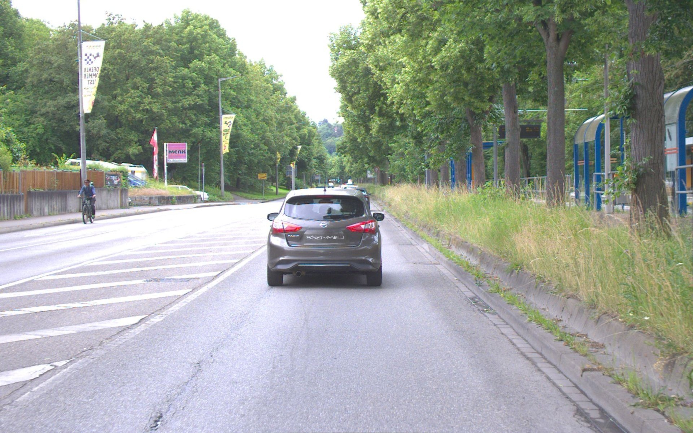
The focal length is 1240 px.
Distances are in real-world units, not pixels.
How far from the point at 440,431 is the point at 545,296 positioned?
23.9 ft

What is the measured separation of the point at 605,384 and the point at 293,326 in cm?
512

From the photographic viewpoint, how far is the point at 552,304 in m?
14.4

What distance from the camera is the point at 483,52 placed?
1252 inches

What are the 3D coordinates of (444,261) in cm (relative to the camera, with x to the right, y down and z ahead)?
(211, 102, 2591)

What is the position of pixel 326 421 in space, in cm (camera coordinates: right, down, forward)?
(-11, 135, 803)

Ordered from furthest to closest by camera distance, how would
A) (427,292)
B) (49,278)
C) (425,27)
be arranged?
(425,27) > (49,278) > (427,292)

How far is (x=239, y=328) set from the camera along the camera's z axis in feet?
43.0

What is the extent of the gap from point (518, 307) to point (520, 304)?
0.21 metres

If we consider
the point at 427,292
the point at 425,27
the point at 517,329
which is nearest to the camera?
the point at 517,329

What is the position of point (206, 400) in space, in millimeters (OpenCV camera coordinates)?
(-965, 1311, 8662)

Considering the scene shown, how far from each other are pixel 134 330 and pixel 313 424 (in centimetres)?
507

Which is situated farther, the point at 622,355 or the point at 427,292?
the point at 427,292

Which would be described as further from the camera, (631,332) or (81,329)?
(81,329)

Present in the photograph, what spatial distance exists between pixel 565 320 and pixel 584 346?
2.31 metres

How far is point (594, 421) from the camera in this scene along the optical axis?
838 cm

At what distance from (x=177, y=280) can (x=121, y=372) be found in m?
9.95

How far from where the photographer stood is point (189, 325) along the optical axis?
13303mm

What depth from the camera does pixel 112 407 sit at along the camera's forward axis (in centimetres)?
825

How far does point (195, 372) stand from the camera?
10.0m

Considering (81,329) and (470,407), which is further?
(81,329)

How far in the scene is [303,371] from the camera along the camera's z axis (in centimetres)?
1004

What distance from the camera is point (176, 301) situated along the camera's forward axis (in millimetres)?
16048
